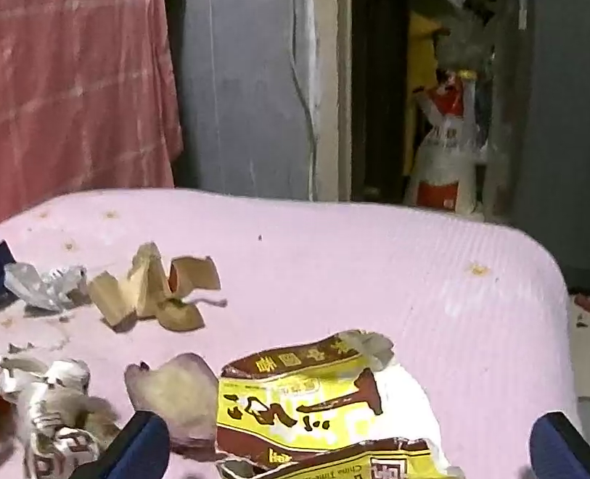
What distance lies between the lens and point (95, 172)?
1.737ft

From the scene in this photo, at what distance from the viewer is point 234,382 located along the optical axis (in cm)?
14.1

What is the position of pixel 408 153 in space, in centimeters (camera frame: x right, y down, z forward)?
(40.3, -31.7, 155.5)

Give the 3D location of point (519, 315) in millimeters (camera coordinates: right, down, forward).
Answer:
(107, 35, 192)

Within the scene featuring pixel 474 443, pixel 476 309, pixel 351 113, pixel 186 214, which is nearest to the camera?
pixel 474 443

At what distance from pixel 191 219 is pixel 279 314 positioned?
145mm

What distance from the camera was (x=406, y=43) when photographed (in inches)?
53.91

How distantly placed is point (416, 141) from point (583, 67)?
79.2cm

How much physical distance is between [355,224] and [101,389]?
196mm

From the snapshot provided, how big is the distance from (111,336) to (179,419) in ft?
0.283

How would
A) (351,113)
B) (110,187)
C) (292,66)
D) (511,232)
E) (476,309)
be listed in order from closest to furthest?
1. (476,309)
2. (511,232)
3. (110,187)
4. (292,66)
5. (351,113)

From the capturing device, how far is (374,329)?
19.0 centimetres

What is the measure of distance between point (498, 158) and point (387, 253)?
3.664ft

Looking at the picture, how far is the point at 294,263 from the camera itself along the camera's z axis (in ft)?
0.837

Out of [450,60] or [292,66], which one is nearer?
[292,66]

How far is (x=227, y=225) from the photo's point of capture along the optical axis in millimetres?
314

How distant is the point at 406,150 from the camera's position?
154.9 cm

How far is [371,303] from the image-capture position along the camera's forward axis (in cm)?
21.0

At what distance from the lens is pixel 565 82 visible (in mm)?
802

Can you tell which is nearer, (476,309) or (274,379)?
(274,379)

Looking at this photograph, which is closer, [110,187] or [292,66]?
[110,187]

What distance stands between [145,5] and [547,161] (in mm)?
865

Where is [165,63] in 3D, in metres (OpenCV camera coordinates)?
(-0.199, -0.268, 0.620)
